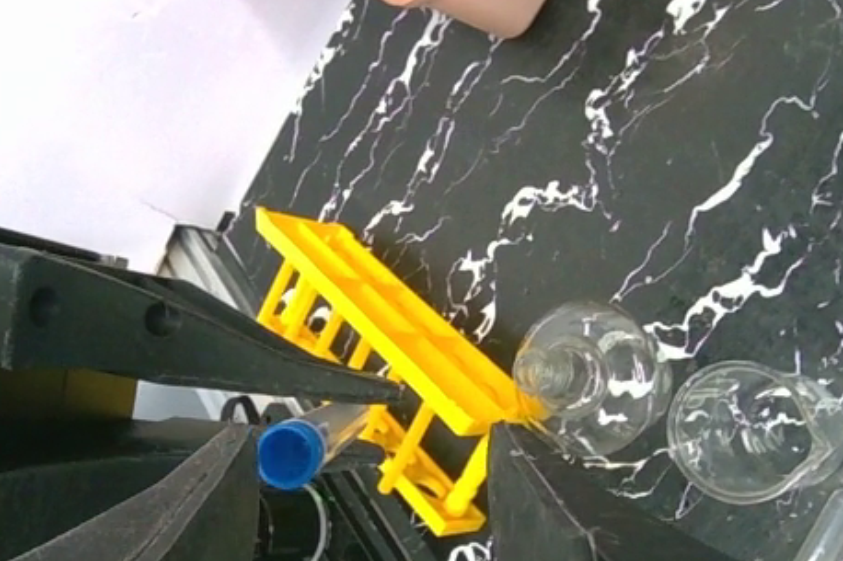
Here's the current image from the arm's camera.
Which lateral side of the fingertips, as seen in the photo, is the yellow slotted rack @ (334, 274) on? Answer in JSON.
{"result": "left"}
Which direction in the image, down or up, should the blue cap @ (289, 455) be moved toward the yellow slotted rack @ (334, 274)? Answer in JSON.
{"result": "up"}
Seen from the camera, does the yellow slotted rack @ (334, 274) have to move closer or farther to get over to the blue cap @ (289, 455)? Answer in JSON.
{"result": "closer"}
